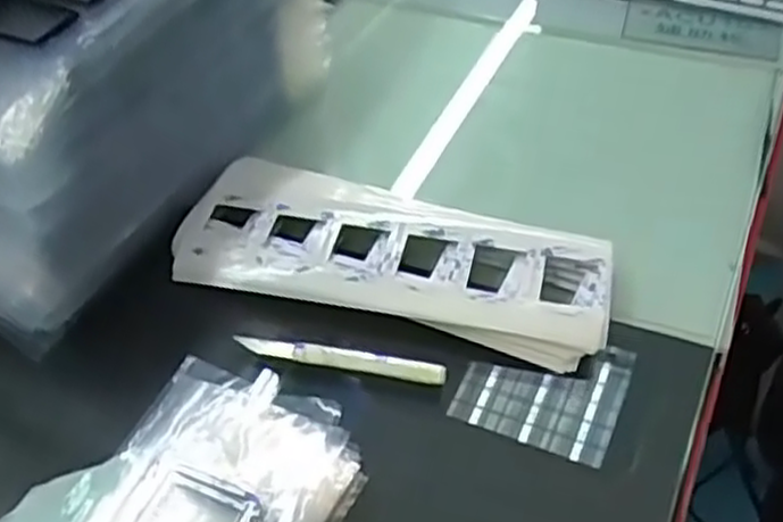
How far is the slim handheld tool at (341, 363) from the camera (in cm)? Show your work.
Edges: (235, 342), (446, 377)
Physical size across the line of sight ≈ 10.9 cm
Apparent size = √((446 − 235)² + (377 − 342)²) = 214 px
Focal length ≈ 840 px
Distance from the camera = focal length × physical size ÷ apparent size = 840 × 10.9 ÷ 214 = 42.8 cm
